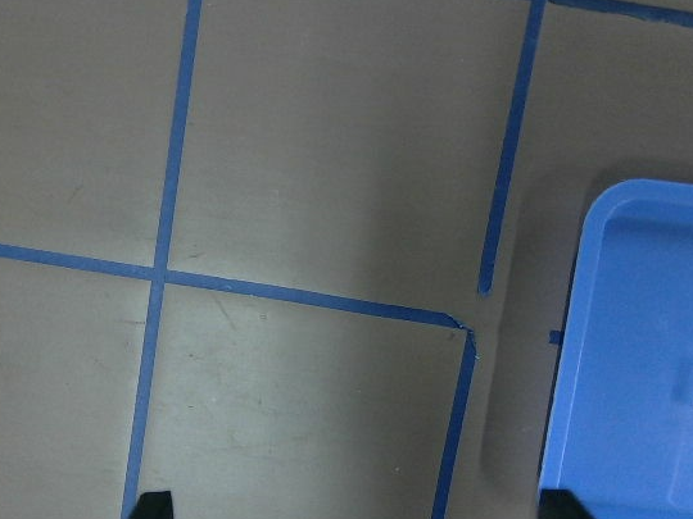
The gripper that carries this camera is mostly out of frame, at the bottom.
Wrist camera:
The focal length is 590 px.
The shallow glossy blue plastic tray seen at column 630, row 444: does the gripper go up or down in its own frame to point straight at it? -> down
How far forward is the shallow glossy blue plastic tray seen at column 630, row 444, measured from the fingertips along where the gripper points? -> ~28.1 cm
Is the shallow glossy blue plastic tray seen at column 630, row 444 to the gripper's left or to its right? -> right
